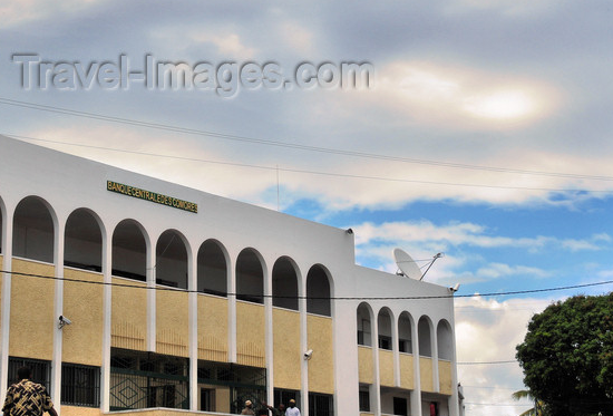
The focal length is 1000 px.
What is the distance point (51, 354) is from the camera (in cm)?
2726

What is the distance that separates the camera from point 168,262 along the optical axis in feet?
115

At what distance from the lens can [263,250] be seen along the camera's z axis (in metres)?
34.7

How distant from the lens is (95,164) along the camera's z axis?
29.5 meters

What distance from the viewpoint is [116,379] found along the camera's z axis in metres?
29.7

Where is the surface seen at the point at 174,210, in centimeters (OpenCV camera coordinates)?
(-416, 7, 3166)

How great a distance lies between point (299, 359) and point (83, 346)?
9614 millimetres

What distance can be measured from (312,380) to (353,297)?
159 inches

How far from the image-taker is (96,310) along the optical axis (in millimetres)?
28784

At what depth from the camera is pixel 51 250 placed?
31.4 meters

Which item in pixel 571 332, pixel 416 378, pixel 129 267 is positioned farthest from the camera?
pixel 571 332

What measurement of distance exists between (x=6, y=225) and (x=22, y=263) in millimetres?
1187

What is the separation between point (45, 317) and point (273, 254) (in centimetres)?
989

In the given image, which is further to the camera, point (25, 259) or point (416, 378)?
point (416, 378)

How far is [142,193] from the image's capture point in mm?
30666

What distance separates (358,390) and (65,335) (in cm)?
1362

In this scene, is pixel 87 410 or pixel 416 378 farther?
pixel 416 378

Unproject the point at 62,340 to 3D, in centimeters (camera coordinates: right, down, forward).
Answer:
(-670, 365, 2768)

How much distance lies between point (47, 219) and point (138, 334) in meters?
4.49

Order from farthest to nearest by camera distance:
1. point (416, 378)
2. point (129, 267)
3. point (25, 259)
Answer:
1. point (416, 378)
2. point (129, 267)
3. point (25, 259)

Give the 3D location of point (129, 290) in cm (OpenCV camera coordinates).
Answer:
(-524, 245, 2985)

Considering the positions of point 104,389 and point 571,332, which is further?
point 571,332

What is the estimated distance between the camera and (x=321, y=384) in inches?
1427
